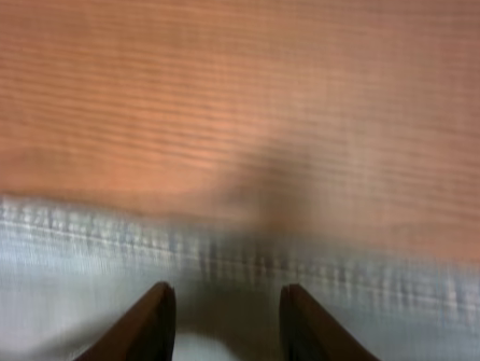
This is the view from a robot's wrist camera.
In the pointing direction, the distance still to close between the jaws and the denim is 55 millimeters.
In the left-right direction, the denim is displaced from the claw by 97 millimeters to the left.
